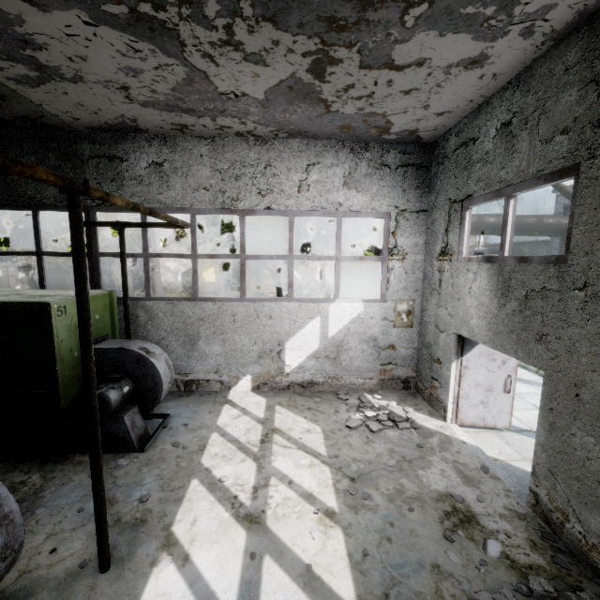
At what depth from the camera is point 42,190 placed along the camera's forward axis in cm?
773

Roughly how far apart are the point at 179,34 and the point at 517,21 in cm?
453

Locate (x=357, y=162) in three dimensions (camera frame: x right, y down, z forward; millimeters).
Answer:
(1529, -3643, 7957)

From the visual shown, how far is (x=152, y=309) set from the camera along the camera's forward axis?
825 cm

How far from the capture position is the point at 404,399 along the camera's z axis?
824 cm

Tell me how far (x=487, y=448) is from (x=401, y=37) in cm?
758

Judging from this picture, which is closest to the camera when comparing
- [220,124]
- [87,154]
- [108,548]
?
[108,548]

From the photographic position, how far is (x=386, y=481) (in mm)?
5203

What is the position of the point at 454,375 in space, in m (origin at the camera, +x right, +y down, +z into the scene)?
(3.57, 1.75, 6.95)

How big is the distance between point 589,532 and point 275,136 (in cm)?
918

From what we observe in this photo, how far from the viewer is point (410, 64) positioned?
4.79 m

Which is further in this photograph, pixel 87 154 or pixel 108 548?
pixel 87 154

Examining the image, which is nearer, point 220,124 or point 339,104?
point 339,104

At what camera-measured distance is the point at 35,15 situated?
3.93 meters

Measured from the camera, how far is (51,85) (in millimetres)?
5547

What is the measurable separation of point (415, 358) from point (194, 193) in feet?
25.2

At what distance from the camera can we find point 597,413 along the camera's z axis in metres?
3.67

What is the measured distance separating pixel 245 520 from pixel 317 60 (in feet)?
23.3

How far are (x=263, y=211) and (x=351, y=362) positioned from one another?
4.89m

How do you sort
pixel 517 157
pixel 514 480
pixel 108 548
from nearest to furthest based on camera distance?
pixel 108 548, pixel 517 157, pixel 514 480

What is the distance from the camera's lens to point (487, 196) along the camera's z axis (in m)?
5.77

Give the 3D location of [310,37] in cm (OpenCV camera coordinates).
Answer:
(15, -372, 424)

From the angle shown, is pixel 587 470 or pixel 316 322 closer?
pixel 587 470
